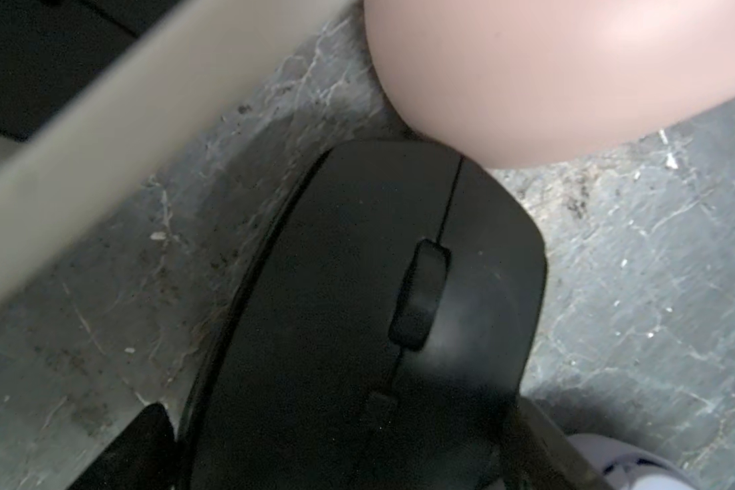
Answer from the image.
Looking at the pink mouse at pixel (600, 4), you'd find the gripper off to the left in this shot.
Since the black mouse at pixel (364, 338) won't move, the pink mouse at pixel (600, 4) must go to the left in the image to meet it.
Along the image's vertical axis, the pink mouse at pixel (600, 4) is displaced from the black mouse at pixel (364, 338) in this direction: up.
